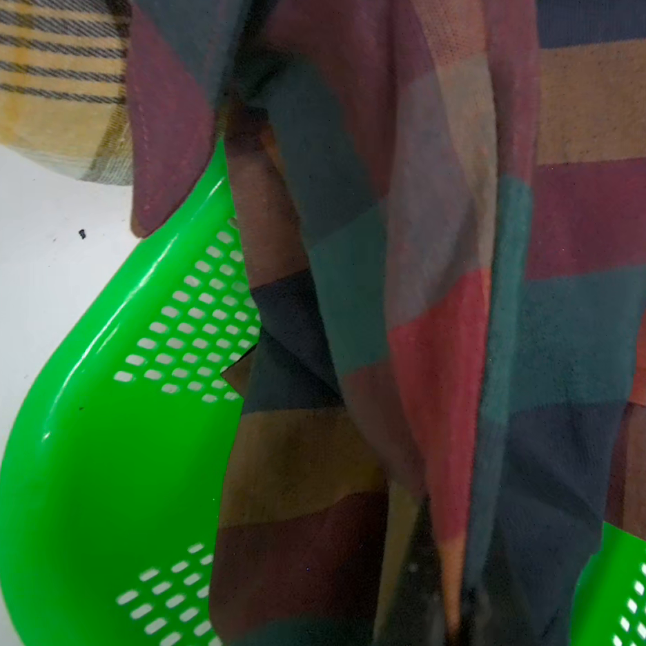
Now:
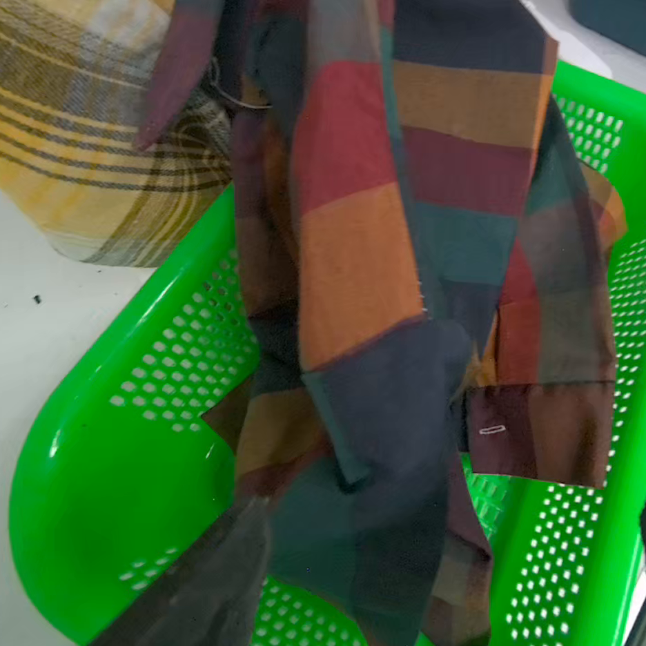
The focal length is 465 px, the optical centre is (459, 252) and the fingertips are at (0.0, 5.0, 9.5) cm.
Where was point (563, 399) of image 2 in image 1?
out of view
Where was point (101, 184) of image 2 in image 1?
[45, 94]
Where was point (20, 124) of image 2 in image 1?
out of view
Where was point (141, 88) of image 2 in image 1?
out of view
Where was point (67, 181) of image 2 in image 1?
out of view
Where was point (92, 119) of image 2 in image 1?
out of view
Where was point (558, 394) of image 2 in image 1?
out of view
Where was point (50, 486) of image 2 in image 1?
[41, 481]
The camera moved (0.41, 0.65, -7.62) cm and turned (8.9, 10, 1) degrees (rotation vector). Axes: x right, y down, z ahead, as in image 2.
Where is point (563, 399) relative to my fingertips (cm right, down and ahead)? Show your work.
Match in image 1: out of view, so can't triangulate
Depth ≈ 21.9 cm
Right of the camera ≈ 4.9 cm
Down from the camera ≈ 6.5 cm
From the fingertips = (right, down, depth) − fingertips = (4.9, 6.5, 21.9) − (0.0, 5.0, 9.5) = (4.9, 1.5, 12.4) cm
Between the fingers? no
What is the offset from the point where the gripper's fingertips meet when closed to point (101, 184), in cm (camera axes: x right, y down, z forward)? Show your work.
Match in image 1: (45, 94)
Lens distortion: small
Without the rotation = (45, 94) rotated by (-8.9, -10, -1) degrees = (-107, 157)
Parallax in x = -107 − 101 = -208 px
Pixels from centre = -107 − 459 = -566 px
Depth = (focal length × move right − pixels from centre × move ahead) ÷ parallax = (465 × 0.41 − (-566) × (-7.62)) ÷ (-208) = (190.65 − 4312.92) ÷ (-208) = -4122.27 ÷ (-208) = 19.8 cm
Right of the camera ≈ -15.3 cm
Down from the camera ≈ -2.7 cm
From the fingertips = (right, down, depth) − fingertips = (-15.3, -2.7, 19.8) − (0.0, 5.0, 9.5) = (-15.3, -7.7, 10.3) cm
Between the fingers? no
